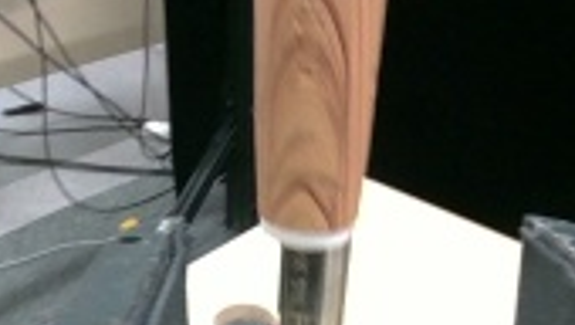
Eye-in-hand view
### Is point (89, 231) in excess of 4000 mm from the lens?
no

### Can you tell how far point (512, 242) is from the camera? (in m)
0.68 m

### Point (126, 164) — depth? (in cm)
189 cm

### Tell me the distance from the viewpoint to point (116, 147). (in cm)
197 cm

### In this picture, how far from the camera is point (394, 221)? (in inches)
27 in

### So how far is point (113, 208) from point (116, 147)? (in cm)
31 cm

